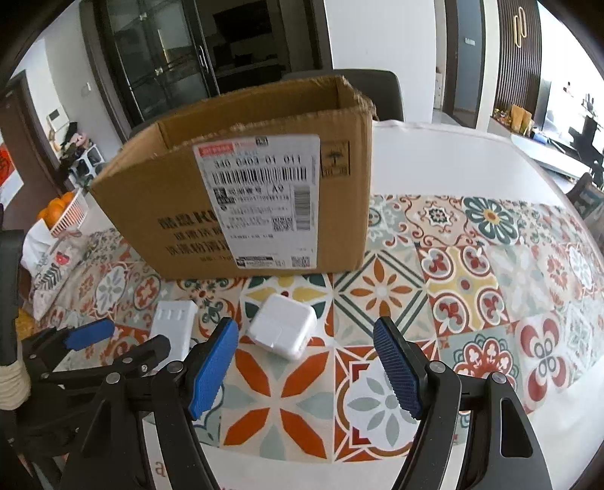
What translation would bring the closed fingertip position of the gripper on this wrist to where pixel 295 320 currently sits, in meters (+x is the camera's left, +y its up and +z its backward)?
(0.008, -0.010, -0.043)

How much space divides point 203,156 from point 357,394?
19.9 centimetres

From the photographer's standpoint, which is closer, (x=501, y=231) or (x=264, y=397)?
(x=264, y=397)

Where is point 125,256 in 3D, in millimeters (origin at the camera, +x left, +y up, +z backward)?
(289, 4, -294)

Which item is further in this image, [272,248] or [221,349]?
[272,248]

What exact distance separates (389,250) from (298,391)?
0.16m

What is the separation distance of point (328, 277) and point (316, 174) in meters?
0.12

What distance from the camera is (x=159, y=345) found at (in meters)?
0.13

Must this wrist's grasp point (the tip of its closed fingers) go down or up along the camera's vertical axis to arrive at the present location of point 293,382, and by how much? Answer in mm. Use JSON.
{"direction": "down", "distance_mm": 62}

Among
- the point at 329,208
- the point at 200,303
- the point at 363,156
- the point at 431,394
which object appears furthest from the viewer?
the point at 200,303

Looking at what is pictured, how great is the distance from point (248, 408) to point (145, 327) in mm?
154

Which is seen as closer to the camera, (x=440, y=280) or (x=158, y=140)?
(x=440, y=280)

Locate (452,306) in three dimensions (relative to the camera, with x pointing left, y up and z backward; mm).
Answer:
(-139, -44, -185)

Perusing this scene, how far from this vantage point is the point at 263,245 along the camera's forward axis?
7.45 inches

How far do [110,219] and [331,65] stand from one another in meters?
1.29

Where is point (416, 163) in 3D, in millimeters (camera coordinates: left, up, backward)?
(-186, 161, -332)

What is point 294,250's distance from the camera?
0.640 feet

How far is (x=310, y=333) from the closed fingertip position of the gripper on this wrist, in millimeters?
57

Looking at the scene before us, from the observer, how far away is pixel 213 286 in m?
0.24

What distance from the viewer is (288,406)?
15.7cm

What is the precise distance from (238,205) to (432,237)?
208 mm

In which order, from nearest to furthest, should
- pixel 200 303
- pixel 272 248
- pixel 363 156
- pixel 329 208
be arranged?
pixel 363 156 → pixel 329 208 → pixel 272 248 → pixel 200 303

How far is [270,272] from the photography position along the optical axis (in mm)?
222

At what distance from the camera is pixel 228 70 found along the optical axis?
222.2 cm

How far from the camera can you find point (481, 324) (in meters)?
0.17

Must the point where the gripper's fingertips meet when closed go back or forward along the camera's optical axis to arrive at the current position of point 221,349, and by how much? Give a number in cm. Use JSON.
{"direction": "back", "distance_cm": 3.6}

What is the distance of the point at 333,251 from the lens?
19.5cm
